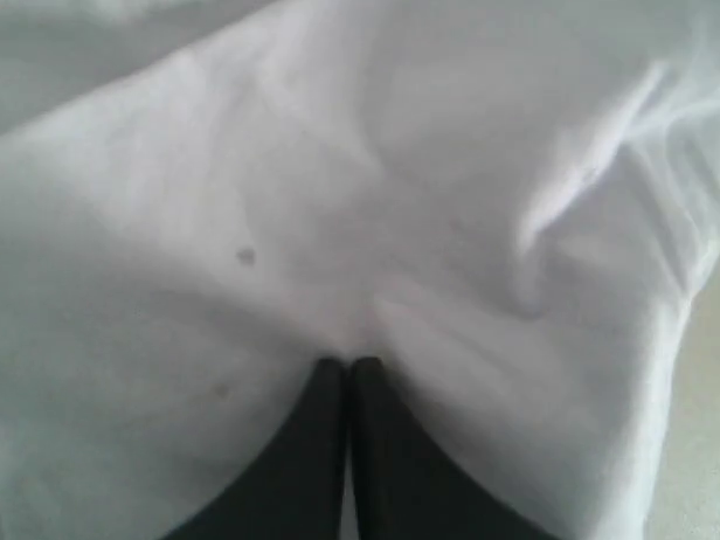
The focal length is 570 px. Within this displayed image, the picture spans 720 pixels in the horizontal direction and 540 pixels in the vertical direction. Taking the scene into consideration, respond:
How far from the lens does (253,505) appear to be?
7.0 cm

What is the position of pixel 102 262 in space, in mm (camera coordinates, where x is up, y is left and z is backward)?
(1, 47, -106)

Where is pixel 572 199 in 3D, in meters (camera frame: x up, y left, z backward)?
(0.016, -0.046, -0.127)

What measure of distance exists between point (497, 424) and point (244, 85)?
85mm

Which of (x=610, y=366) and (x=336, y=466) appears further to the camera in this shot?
(x=610, y=366)

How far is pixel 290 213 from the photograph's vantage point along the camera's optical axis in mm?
116

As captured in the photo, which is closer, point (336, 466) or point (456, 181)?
point (336, 466)

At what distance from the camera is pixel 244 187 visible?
4.50 inches

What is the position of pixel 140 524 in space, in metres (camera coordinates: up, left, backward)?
(-0.045, 0.039, -0.106)

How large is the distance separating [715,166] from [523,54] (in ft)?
0.173

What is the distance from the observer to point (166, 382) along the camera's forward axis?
0.109 m

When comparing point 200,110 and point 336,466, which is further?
point 200,110

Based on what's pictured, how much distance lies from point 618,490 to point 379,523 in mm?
83

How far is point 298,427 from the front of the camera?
9.0 cm

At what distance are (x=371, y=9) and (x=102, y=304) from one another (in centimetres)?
7.7

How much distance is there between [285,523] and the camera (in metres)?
0.066

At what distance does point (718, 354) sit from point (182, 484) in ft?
0.402

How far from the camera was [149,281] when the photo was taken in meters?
0.108

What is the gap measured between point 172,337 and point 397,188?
54mm

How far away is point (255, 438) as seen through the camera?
112 mm

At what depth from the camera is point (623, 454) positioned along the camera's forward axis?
0.126 metres
